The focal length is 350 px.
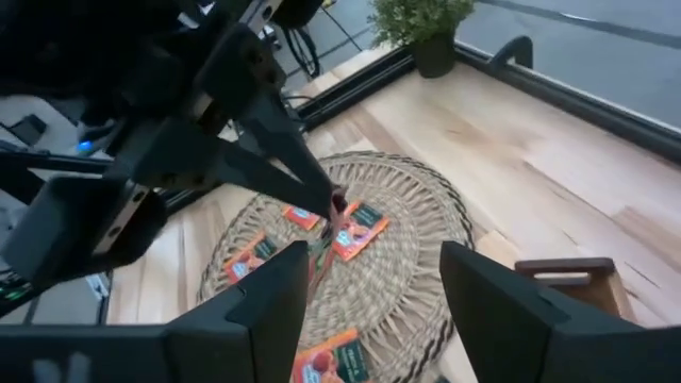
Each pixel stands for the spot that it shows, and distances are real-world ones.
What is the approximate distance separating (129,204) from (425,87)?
55.0 cm

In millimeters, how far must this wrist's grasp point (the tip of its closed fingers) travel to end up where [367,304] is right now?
285

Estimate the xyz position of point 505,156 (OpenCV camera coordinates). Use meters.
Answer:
(0.211, -0.046, 0.443)

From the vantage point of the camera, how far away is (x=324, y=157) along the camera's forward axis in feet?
1.902

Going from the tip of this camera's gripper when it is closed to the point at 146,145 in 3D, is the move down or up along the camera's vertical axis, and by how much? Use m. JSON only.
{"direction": "up", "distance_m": 0.037}

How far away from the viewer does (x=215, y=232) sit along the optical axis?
0.557m

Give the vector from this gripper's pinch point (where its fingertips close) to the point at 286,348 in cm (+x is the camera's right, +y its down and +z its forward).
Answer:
(-2.3, 1.8, -2.8)

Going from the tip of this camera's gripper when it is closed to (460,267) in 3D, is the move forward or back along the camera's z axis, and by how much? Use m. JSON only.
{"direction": "back", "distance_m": 0.019}

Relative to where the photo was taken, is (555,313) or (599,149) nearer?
(555,313)

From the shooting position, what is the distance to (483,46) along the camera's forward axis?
1.934 ft

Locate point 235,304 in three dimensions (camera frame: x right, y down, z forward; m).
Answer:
(-0.020, 0.021, 0.065)

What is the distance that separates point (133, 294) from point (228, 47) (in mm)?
541

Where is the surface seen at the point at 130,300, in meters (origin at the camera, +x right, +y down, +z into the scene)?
(-0.325, 0.166, 0.528)

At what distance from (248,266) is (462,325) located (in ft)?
1.372

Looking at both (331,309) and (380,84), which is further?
(380,84)

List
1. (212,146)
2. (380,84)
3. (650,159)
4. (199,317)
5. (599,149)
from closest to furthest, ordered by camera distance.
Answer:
1. (199,317)
2. (212,146)
3. (650,159)
4. (599,149)
5. (380,84)

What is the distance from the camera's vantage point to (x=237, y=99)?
13.6 cm

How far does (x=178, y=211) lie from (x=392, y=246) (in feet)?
1.414

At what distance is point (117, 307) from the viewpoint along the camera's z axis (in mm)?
529

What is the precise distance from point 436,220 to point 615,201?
18.0 centimetres

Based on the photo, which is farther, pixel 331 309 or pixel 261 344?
pixel 331 309

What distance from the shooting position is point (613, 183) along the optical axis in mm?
366

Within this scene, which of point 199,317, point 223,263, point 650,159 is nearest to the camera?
point 199,317

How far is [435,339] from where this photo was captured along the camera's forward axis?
12.83 inches

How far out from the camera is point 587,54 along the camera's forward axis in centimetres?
186.6

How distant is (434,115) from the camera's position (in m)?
0.548

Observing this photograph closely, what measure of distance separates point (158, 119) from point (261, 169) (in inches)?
1.77
